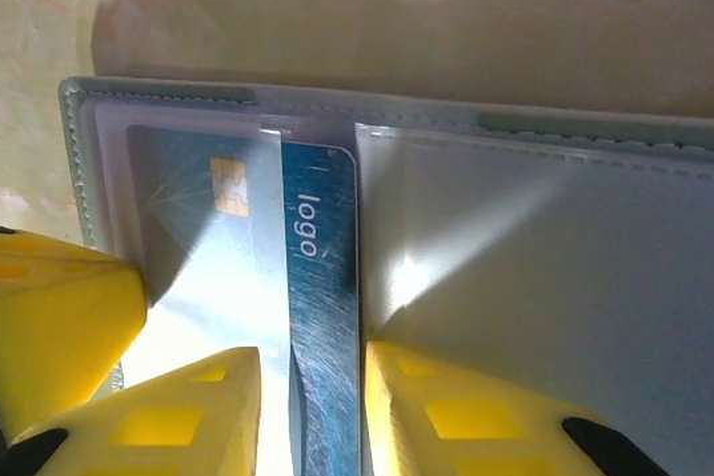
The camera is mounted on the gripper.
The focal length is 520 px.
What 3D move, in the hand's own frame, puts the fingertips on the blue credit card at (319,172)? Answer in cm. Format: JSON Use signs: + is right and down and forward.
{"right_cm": 0.1, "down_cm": -3.2, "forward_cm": 1.6}
